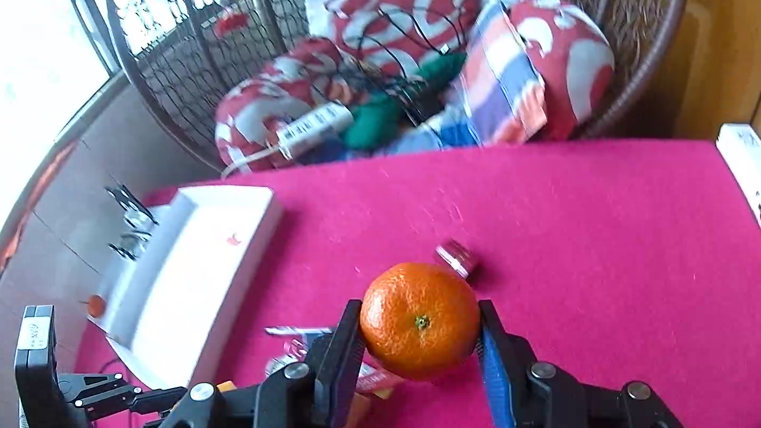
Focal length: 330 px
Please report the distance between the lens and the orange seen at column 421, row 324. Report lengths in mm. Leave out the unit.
98

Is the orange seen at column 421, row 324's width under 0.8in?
no

